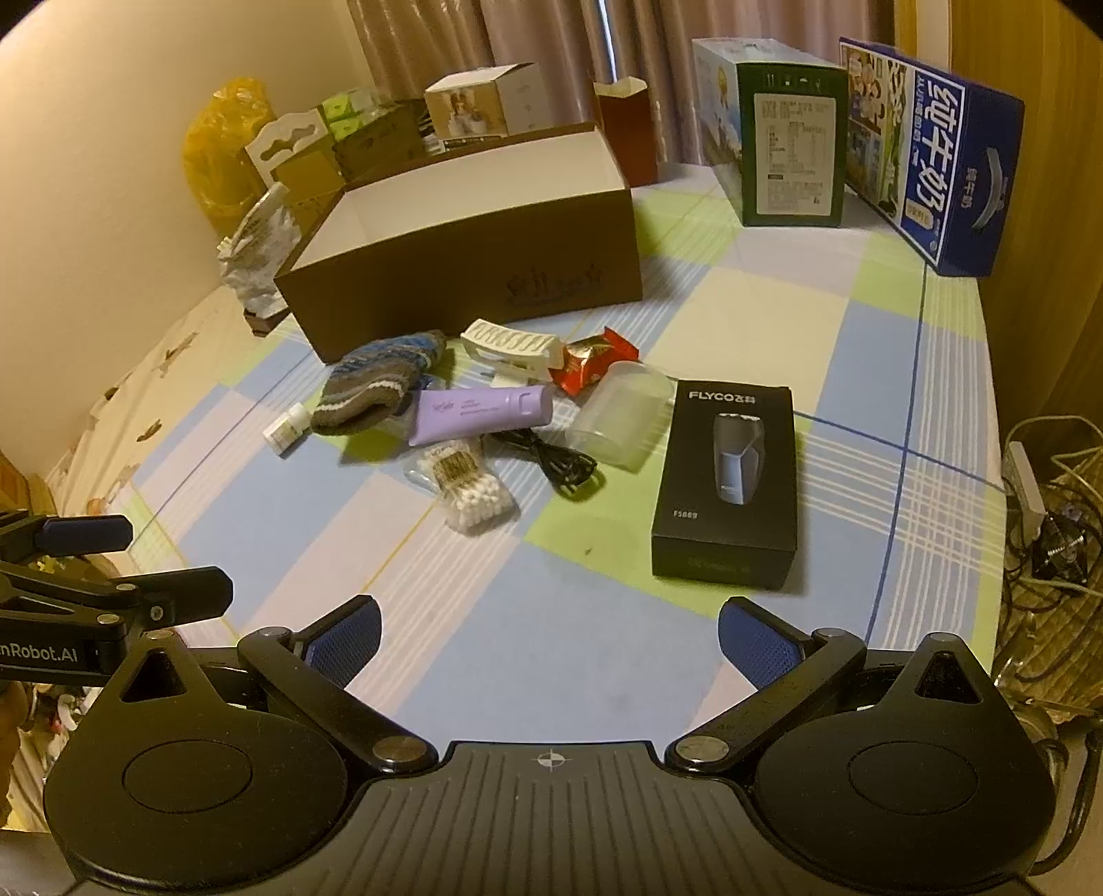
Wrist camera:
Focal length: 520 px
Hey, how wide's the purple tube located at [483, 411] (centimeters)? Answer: Best guess: 3.3 centimeters.
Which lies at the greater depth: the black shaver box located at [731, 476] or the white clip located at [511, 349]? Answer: It's the white clip.
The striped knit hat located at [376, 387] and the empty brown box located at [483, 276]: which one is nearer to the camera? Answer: That's the striped knit hat.
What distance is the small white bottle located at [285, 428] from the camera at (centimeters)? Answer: The depth is 42.6 centimeters.
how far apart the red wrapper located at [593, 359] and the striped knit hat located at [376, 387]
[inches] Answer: Just about 6.7 inches.
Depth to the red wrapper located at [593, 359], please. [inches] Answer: It's about 15.8 inches away.
